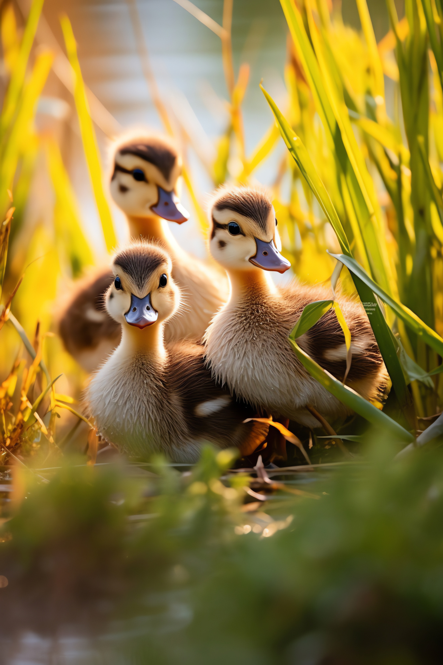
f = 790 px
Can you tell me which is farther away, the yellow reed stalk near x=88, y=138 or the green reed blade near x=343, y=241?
yellow reed stalk
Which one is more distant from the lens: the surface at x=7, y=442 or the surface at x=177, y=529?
surface at x=7, y=442
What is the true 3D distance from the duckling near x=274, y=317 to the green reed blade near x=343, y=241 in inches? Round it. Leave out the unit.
3
